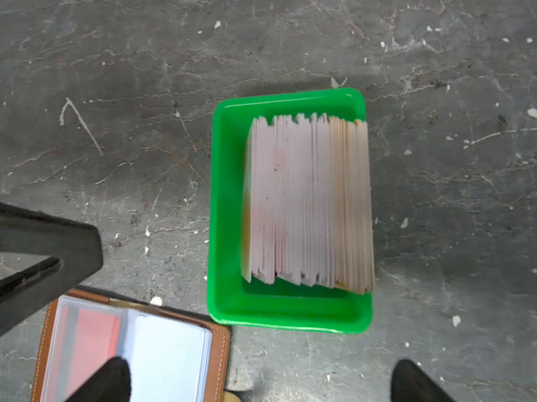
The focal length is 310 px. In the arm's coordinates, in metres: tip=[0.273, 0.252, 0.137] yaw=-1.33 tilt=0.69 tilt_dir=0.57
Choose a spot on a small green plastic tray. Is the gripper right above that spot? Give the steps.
Small green plastic tray: pixel (282, 305)
Where the gripper would land: (296, 318)
Error right in the image ≈ -0.011 m
Error up in the image ≈ 0.004 m
Image right, in the arm's axes = (cos(yaw), sin(yaw)) = (cos(-1.33), sin(-1.33)) = (0.238, -0.971)
Image up, in the arm's axes = (-sin(yaw), cos(yaw)) = (0.971, 0.238)
Move = error right × image right + error up × image up = -0.011 × (0.238, -0.971) + 0.004 × (0.971, 0.238) = (0.001, 0.012) m
Target = tip + move = (0.273, 0.252) + (0.001, 0.012) = (0.274, 0.264) m
Length of the move = √(0.001² + 0.012²) = 0.012 m
Lined up (within 0.02 m)? 0.012 < 0.02, so yes
